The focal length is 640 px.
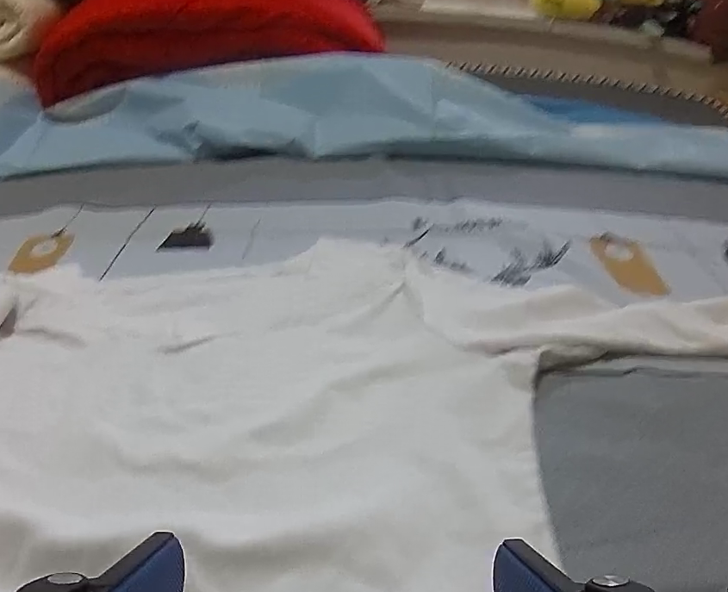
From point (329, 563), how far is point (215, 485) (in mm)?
88

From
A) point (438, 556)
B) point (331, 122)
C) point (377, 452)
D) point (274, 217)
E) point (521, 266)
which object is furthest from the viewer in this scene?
point (331, 122)

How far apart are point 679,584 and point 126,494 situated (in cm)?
31.9

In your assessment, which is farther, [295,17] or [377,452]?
[295,17]

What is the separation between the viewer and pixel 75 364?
46.2 cm

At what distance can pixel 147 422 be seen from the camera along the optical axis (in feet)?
1.328

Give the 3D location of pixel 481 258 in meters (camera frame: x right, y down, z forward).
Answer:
(0.112, -0.037, 0.612)

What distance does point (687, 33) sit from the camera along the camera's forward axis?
1.400 m

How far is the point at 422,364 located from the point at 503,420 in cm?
7.8

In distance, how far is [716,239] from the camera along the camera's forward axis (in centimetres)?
68.4

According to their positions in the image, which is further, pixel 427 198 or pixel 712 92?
pixel 712 92

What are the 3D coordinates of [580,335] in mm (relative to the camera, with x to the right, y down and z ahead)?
(167, 27, 478)

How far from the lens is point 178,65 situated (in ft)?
3.016

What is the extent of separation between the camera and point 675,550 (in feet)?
1.022

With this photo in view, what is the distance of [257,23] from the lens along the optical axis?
887 mm

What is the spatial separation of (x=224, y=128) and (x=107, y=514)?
0.649m

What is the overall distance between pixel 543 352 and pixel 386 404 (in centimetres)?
12.4

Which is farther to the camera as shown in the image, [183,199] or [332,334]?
[183,199]

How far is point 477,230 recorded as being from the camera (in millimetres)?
667

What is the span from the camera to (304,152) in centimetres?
87.1

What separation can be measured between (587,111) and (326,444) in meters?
0.929

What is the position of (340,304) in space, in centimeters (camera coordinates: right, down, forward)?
(-1.9, 0.7, 53.4)

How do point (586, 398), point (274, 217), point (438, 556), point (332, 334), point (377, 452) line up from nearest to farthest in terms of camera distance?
point (438, 556)
point (377, 452)
point (586, 398)
point (332, 334)
point (274, 217)
